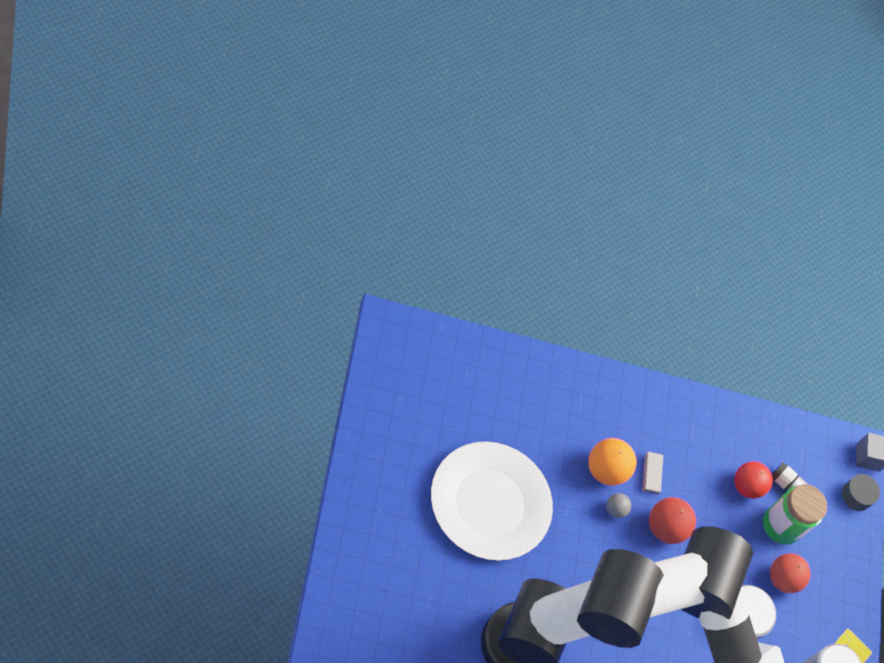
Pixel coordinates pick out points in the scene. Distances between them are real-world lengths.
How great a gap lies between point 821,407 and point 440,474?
4.532 feet

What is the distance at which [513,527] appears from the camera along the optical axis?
2.752 meters

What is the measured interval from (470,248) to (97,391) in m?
0.876

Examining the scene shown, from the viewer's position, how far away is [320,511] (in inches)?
105.80

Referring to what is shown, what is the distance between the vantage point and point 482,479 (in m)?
2.776

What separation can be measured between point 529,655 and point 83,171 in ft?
5.301

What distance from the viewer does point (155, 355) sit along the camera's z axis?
11.488 feet

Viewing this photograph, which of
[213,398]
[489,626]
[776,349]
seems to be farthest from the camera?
[776,349]

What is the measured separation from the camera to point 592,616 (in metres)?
2.364

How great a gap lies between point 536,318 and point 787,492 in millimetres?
1058

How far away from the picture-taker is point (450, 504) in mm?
2737

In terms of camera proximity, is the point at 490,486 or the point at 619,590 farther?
the point at 490,486

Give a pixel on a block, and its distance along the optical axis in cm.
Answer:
(653, 473), 284.8 cm

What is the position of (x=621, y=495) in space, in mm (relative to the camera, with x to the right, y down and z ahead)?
(286, 260, 2790)

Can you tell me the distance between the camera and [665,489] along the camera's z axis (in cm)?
285.5

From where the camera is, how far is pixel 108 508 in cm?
333.3

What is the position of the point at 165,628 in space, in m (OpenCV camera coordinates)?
(-0.514, 0.552, 3.257)

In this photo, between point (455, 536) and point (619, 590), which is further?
point (455, 536)
